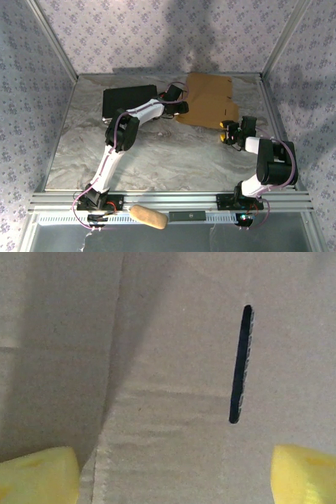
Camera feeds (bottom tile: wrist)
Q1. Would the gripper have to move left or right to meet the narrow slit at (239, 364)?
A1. right

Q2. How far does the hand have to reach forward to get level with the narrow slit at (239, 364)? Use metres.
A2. 0.032

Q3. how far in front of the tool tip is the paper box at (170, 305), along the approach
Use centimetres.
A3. 3.0

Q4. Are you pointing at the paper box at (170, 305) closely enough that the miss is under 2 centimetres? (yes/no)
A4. No.

